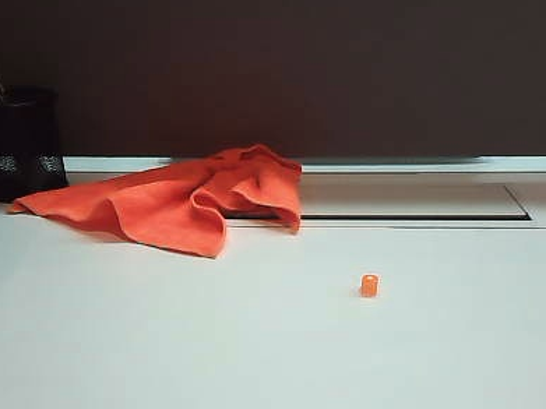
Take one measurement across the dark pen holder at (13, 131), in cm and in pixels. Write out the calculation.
Physical size ≈ 10.9 cm
Edge pixels: (8, 91), (30, 193)
Size in pixels = √((30 - 8)² + (193 - 91)²) = 104 px
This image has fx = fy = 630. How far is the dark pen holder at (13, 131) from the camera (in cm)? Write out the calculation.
Depth = focal length · physical size / size in pixels = 630 · 10.9 / 104 = 66.0 cm
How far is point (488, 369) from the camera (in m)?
0.389
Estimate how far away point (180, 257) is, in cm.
53.0
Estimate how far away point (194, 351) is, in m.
0.411
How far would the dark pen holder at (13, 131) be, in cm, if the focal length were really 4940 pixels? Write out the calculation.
Depth = focal length · physical size / size in pixels = 4940 · 10.9 / 104 = 517.8 cm
